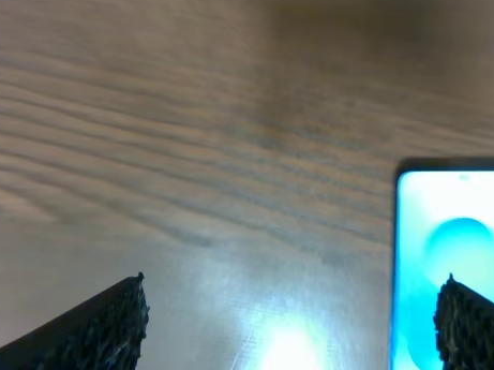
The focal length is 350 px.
distance left right from fingers to the phone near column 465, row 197? Answer: 9.6 centimeters to the right
Approach-axis distance from fingertips to the phone, please. Answer: 9.9 centimeters
